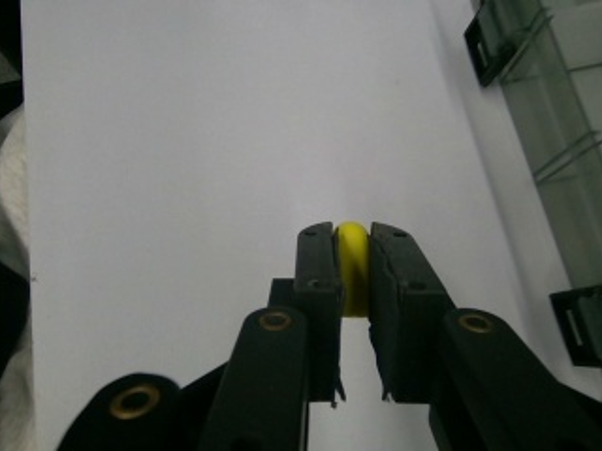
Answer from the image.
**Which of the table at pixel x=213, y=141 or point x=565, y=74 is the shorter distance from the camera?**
point x=565, y=74

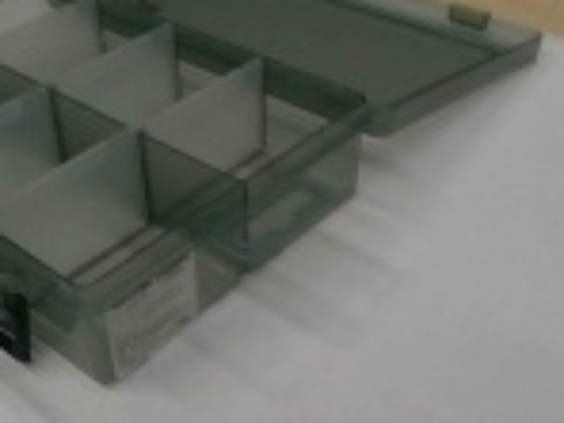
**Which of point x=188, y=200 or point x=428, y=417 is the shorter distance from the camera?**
point x=428, y=417

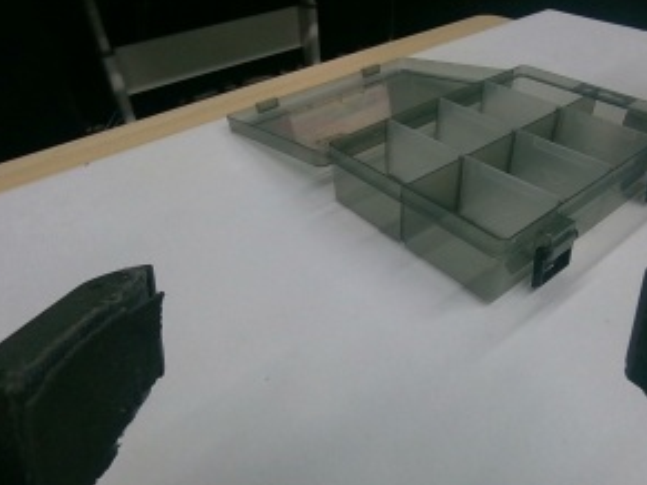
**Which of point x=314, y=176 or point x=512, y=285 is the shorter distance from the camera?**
point x=512, y=285

